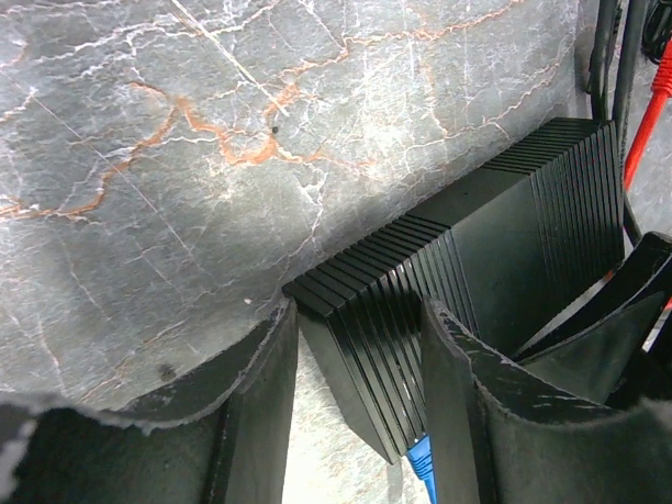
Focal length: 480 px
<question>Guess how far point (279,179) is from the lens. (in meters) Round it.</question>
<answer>About 0.14 meters.</answer>
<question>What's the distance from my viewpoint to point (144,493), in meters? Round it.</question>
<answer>It's roughly 0.04 meters from the lens.</answer>
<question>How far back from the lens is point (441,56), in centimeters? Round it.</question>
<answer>Around 16 centimeters.</answer>
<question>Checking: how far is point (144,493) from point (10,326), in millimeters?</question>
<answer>I'd say 97 millimeters.</answer>
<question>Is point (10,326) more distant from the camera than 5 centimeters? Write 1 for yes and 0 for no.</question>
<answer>1</answer>
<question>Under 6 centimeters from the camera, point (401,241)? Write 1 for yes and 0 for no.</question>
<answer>0</answer>
